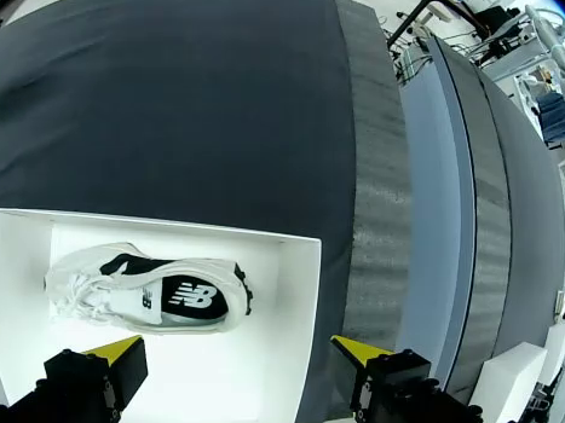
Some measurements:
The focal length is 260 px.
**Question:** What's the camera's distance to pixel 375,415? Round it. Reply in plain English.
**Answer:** Around 0.06 m.

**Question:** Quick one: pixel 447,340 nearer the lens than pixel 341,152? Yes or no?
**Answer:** No.

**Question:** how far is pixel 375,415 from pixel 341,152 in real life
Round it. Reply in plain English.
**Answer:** roughly 0.39 m

